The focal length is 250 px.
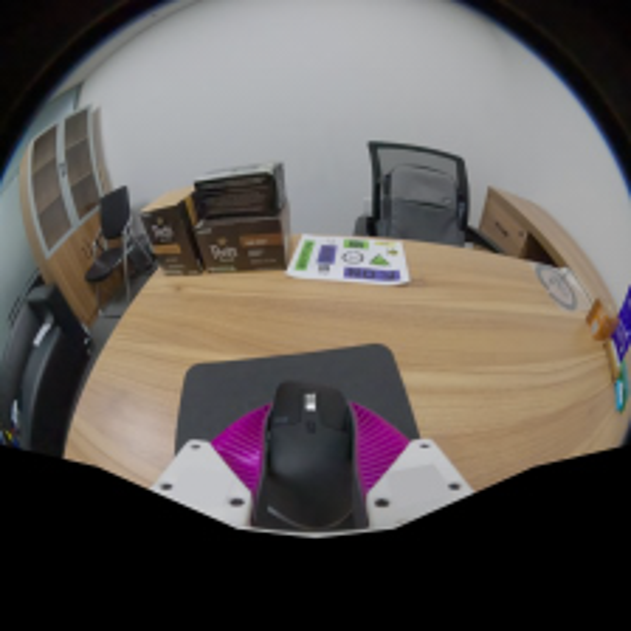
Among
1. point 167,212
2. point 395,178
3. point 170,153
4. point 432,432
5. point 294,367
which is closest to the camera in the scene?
point 432,432

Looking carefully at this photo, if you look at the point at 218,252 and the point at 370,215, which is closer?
the point at 218,252

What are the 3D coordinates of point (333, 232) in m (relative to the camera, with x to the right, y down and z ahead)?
(0.124, -0.570, 1.648)

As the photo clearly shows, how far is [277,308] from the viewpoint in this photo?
0.351m

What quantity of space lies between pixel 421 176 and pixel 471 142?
92.6 cm

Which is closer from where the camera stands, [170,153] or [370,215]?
[370,215]

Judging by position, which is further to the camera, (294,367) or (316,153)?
(316,153)

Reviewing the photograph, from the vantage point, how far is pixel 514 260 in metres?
0.431

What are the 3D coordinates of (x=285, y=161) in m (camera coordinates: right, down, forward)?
(-0.187, -0.952, 1.321)

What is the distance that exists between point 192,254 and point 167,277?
94 millimetres

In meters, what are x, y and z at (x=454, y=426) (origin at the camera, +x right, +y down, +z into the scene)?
(0.152, 0.123, 0.217)

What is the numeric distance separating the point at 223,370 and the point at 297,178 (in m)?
1.459

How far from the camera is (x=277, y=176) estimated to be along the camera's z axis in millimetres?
317

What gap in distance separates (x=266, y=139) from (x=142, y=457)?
1.615 meters

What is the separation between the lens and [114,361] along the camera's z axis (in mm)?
285

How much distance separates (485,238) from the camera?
773mm

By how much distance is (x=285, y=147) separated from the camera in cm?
125.2

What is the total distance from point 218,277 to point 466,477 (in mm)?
468

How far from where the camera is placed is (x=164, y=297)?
1.258 feet

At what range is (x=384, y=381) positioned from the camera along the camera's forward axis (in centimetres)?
26.1

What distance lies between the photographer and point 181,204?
32.0 centimetres

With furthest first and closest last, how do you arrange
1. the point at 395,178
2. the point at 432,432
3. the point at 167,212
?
the point at 395,178 > the point at 167,212 > the point at 432,432

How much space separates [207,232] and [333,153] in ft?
4.148
